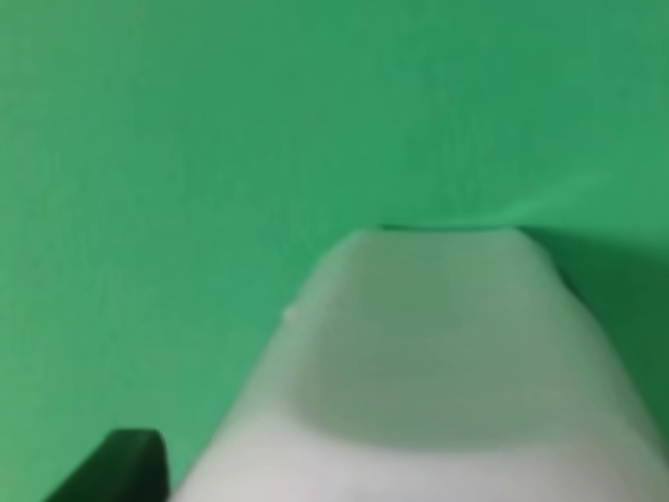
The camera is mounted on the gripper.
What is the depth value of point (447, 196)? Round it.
20 centimeters

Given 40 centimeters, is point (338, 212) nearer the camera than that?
yes

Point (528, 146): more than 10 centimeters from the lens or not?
yes

